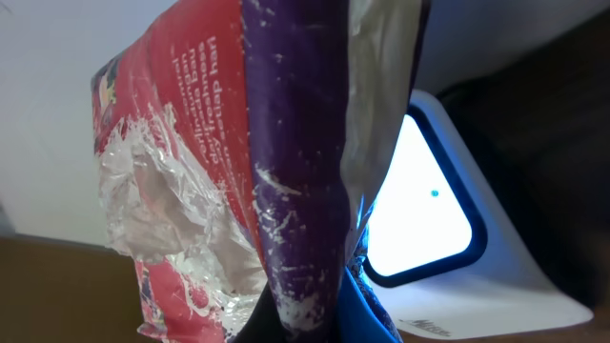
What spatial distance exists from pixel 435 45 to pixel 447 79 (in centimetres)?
3.4

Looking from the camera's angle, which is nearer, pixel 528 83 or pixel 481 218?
pixel 481 218

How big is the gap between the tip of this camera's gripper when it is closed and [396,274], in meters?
0.074

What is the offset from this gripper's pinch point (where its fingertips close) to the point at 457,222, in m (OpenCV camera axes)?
(0.066, -0.013, 0.035)

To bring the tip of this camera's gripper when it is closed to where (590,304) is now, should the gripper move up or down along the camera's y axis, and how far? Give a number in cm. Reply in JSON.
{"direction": "down", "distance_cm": 2.6}

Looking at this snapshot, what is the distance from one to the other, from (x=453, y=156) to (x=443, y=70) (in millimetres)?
129

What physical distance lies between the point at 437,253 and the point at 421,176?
3.5 centimetres

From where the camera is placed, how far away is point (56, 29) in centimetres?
19.2

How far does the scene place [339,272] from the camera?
6.6 cm

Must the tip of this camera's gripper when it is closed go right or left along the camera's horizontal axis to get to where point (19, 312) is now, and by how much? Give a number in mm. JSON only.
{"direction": "left", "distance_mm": 521}

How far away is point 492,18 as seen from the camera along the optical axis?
19.6cm

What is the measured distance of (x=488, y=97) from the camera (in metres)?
0.212

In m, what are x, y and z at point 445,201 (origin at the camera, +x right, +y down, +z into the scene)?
(0.062, 0.014, 0.133)

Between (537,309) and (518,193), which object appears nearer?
(537,309)

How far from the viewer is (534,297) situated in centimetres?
11.8

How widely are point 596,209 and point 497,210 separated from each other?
6.9cm

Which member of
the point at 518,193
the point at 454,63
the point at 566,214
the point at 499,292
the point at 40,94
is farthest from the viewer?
the point at 40,94

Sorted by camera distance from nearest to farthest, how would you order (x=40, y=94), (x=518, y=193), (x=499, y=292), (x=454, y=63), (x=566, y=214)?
1. (x=499, y=292)
2. (x=566, y=214)
3. (x=518, y=193)
4. (x=454, y=63)
5. (x=40, y=94)

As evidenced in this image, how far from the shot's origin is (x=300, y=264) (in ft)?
0.201

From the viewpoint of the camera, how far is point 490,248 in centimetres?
12.2

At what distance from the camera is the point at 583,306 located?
5.22 inches

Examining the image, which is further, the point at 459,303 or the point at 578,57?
the point at 578,57

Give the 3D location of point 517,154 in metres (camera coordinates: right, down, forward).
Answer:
(0.130, -0.009, 0.185)

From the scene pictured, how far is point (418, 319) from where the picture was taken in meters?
0.152

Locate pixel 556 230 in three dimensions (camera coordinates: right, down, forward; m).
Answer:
(0.131, 0.031, 0.157)

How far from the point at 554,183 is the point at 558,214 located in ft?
0.056

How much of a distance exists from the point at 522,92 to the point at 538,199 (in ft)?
0.230
